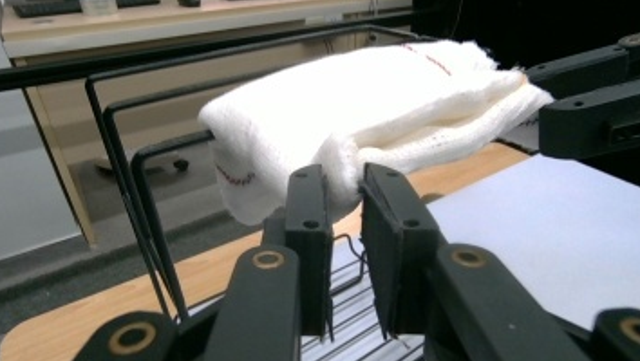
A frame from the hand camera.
Prompt: What is the depth value of point (22, 233)? Measure in cm. A rough figure will do. Answer in JSON.
Response: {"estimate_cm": 120}

Prompt: How far does the camera sit from point (387, 295)? Measure in cm. A rough figure will do. Answer in JSON.
Response: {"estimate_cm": 8}

Prompt: How far from point (387, 295) is point (639, 215)? Measure in cm. A rough figure will do. Answer in JSON.
Response: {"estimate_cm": 61}

Prompt: what depth is point (313, 85) at
Measure in cm. A rough figure will do. Answer in JSON.
Response: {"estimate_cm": 16}

Prompt: Check whether the distance from the camera to point (187, 163) exceeds 100 centimeters. Answer in JSON.
Response: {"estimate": true}

